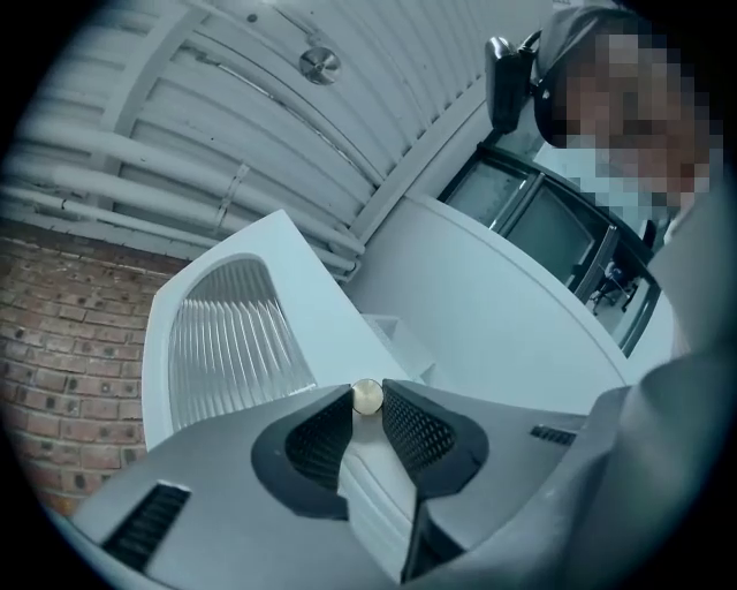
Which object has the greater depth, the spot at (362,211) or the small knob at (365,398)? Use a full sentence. Of the spot at (362,211) and the small knob at (365,398), the one farther from the camera is the spot at (362,211).
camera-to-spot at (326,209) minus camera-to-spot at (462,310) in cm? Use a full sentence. Relative to the spot at (462,310), the spot at (326,209) is further back by 29.9 cm.
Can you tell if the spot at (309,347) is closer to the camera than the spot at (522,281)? Yes.
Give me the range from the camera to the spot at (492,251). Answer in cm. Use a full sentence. The range from the camera to the spot at (492,251) is 99.7 cm.
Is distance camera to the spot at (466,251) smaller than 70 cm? No.
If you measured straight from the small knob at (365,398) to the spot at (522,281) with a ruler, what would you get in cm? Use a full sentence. The distance separating the small knob at (365,398) and the spot at (522,281) is roughly 123.1 cm.
